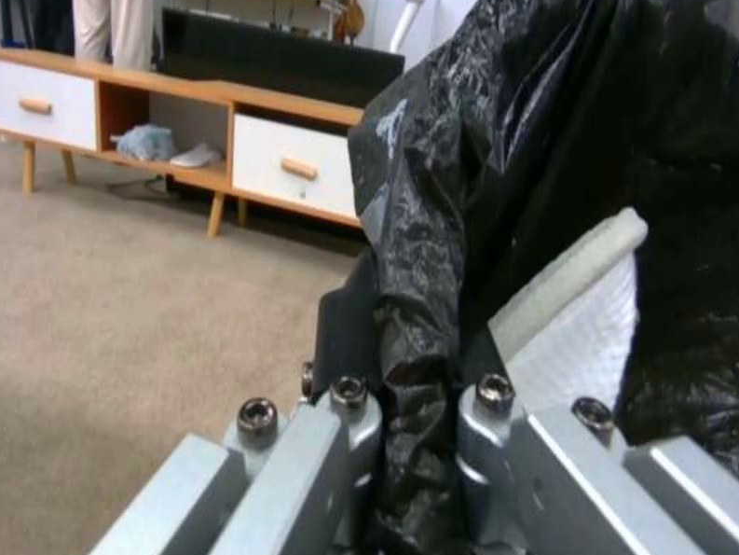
1. Are the camera and the surface at column 4, row 408 separated by more than 60 inches?
no
2. In this picture, how far from the camera is the surface at column 539, row 330 in inches? Roughly is fine. Don't use digits.
five inches
3. Need depth of the surface at column 269, row 9 from the camera. Use inches. Roughly is fine. Don't use digits.
ninety-seven inches
4. Give me the range from the camera to the surface at column 670, row 374. Use inches. Roughly is fine. Don't use digits.
seven inches
